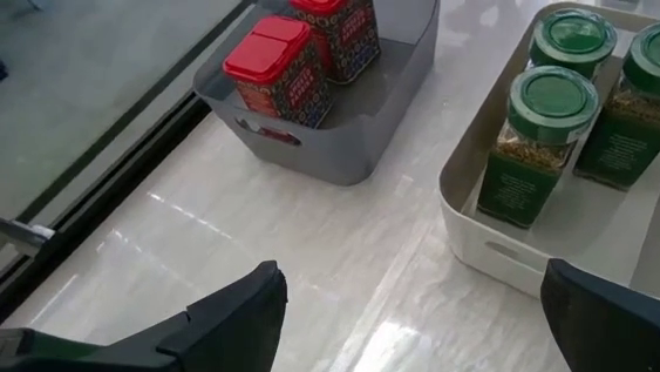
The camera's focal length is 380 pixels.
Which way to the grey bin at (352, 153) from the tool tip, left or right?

The answer is left.

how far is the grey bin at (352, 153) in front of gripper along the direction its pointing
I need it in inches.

7.1 in along the approach axis.

